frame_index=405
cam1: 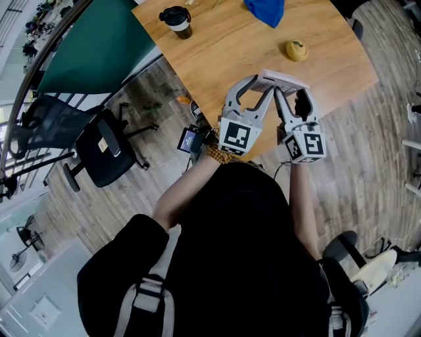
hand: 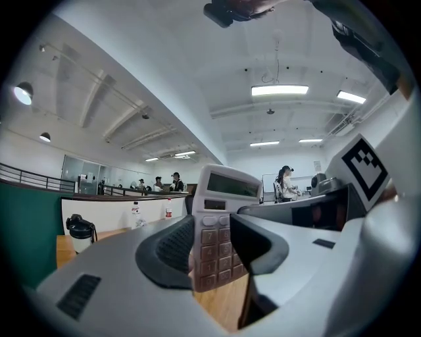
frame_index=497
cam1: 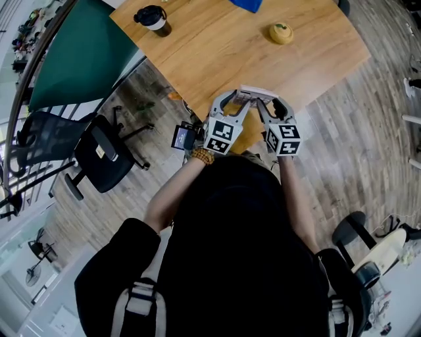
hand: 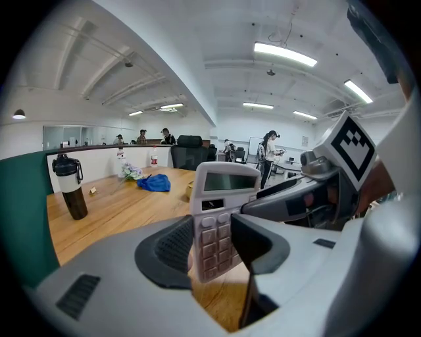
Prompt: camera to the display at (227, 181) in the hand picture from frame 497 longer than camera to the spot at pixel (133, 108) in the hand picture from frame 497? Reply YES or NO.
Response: NO

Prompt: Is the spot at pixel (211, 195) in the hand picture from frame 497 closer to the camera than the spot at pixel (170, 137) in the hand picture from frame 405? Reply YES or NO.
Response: YES

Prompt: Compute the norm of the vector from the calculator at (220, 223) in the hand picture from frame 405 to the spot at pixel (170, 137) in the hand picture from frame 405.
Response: 4.46 meters

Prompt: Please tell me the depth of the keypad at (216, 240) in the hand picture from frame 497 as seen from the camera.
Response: 0.10 meters

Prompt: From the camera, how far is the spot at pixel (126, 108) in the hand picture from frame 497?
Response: 3.90 meters

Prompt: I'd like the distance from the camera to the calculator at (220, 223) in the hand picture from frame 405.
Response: 0.10 meters

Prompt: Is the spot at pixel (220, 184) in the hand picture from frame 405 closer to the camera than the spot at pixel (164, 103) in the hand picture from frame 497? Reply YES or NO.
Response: YES

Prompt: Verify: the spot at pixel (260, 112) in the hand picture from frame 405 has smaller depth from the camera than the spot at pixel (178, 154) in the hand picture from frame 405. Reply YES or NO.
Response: YES

